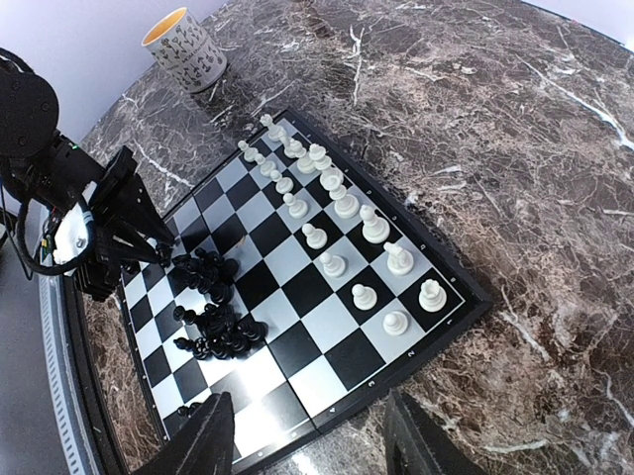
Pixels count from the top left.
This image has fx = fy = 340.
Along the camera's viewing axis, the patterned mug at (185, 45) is 16 inches out.
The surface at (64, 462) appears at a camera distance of 12 inches.
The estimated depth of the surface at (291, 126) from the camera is 13 inches.
